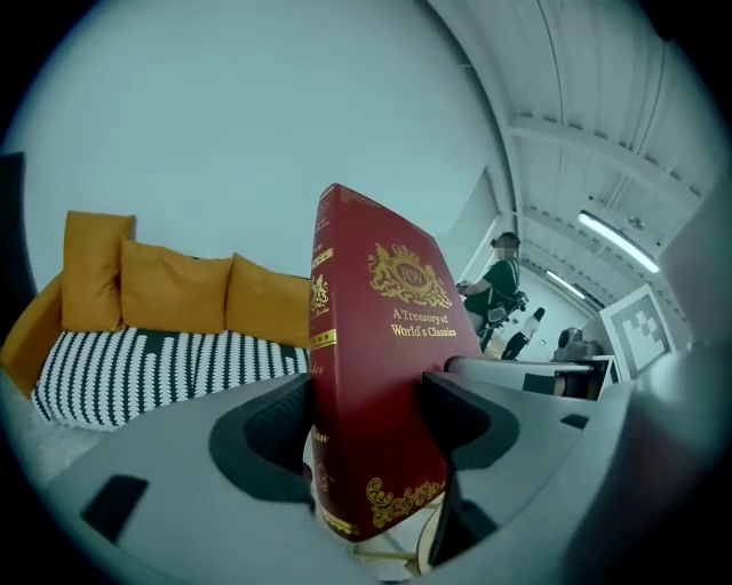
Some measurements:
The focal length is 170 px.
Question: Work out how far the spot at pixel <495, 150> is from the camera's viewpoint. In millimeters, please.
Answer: Roughly 1328 mm from the viewpoint.

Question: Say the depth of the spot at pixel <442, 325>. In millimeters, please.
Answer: Maybe 122 mm.

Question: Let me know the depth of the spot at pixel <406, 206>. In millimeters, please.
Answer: I'd say 1194 mm.

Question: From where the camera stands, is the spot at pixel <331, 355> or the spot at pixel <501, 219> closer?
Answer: The spot at pixel <331, 355> sits closer.

